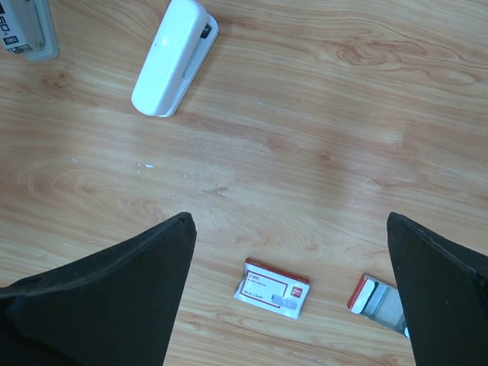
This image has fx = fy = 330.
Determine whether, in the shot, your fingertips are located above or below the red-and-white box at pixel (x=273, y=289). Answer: In the shot, the fingertips are above the red-and-white box at pixel (x=273, y=289).
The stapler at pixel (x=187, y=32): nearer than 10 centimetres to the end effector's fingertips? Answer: nope
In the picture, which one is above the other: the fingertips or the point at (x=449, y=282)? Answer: In the picture, the fingertips are above the point at (x=449, y=282).
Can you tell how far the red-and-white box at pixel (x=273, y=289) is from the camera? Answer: Close to 32.2 centimetres.
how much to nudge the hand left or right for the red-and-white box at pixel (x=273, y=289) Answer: I'd say 1.2 centimetres left.
